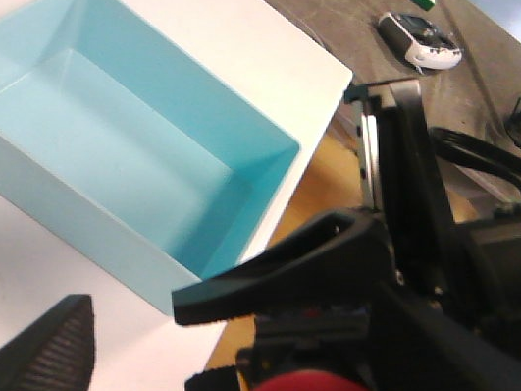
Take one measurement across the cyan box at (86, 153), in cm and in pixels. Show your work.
Real size ≈ 25.0 cm
Endpoints: (38, 220), (169, 41)
Size in pixels = √((169 - 38)² + (220 - 41)²) = 222 px
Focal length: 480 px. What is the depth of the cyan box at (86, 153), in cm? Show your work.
Depth = focal length × real size / size in pixels = 480 × 25.0 / 222 = 54.1 cm
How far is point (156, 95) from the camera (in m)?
0.61
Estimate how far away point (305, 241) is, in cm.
17.2
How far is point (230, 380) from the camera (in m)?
0.17
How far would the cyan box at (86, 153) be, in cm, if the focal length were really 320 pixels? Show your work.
Depth = focal length × real size / size in pixels = 320 × 25.0 / 222 = 36.0 cm
